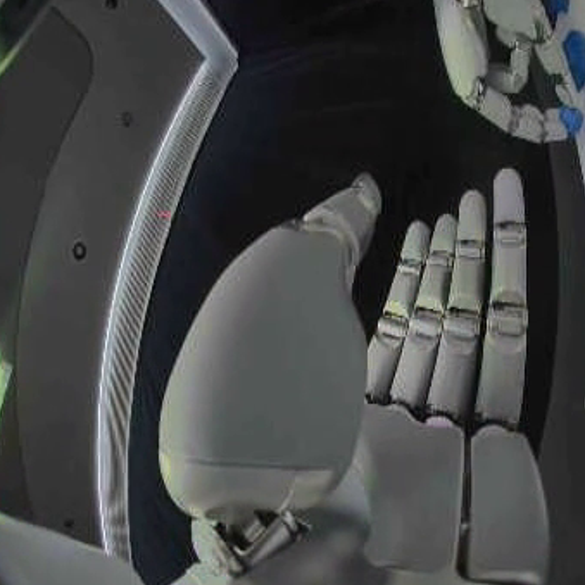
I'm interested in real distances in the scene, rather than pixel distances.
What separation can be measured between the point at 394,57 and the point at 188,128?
4.536 ft

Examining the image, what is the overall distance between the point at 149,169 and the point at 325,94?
49.46 inches

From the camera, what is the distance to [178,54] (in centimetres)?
127.6

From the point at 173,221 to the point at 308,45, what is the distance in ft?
3.92

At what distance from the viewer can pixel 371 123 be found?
0.71 meters

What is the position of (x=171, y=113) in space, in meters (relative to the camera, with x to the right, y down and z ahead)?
(-0.923, -0.991, 1.399)

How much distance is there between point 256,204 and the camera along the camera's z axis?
3.142ft

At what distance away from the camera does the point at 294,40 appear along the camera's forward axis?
1.13 meters

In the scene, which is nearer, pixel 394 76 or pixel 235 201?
pixel 394 76

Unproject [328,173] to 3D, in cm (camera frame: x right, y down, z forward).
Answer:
(12.0, -33.5, 77.2)

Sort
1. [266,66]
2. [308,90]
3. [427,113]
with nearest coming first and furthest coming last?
[427,113] → [308,90] → [266,66]

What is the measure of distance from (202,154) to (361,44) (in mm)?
1100

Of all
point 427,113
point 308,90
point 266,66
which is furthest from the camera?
point 266,66

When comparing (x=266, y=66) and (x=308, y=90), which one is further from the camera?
(x=266, y=66)

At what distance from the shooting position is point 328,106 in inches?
33.10

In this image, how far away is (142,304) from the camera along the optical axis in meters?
1.42

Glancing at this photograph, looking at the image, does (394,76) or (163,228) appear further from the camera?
(163,228)

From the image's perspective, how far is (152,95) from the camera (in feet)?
4.15

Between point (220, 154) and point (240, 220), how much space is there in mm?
504

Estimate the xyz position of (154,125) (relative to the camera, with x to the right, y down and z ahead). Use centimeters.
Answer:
(-100.8, -88.4, 133.8)

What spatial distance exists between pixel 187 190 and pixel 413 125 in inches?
53.04

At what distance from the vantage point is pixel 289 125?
37.57 inches

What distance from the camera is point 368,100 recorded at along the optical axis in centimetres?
73.2
